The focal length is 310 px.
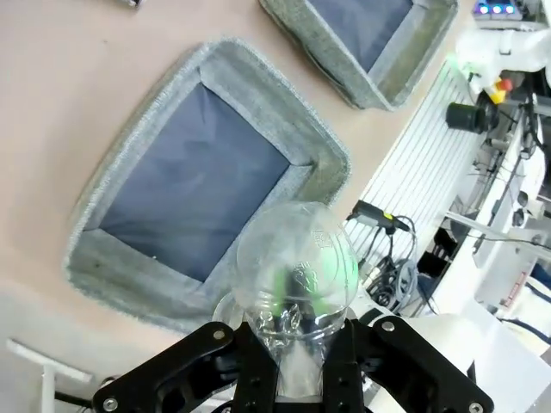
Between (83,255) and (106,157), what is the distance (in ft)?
0.363

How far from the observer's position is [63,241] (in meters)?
0.303

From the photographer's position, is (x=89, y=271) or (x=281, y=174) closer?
(x=89, y=271)

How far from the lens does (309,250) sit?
11.8cm

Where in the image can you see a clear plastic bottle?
[297,280]

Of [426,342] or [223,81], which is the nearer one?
[426,342]

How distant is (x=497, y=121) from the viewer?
894 millimetres

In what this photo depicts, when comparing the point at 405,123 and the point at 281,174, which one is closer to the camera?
the point at 281,174

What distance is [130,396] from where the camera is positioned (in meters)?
0.075

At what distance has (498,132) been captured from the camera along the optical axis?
0.912 metres

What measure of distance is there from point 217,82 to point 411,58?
31.1 centimetres

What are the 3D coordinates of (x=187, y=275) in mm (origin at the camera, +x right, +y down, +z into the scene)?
(-121, 86, 393)

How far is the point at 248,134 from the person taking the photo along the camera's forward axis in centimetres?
37.2

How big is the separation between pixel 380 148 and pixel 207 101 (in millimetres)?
295

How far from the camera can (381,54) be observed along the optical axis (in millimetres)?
427

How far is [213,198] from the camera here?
378mm

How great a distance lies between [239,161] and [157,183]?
10.4 centimetres

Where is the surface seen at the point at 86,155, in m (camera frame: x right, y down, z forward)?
(-0.209, -0.060, 0.291)
